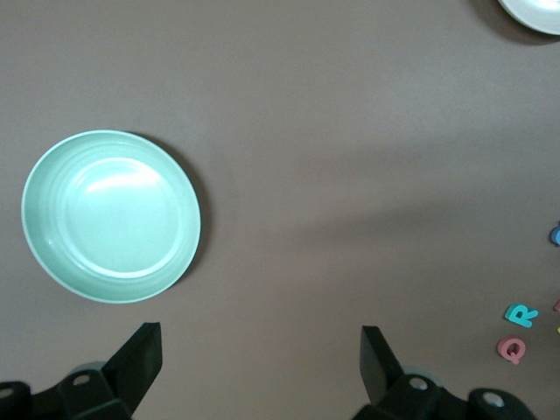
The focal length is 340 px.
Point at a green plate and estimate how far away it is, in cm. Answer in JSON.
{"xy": [111, 210], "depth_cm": 40.1}
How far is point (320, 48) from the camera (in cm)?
37.8
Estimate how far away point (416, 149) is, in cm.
40.2
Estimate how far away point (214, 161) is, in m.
0.40
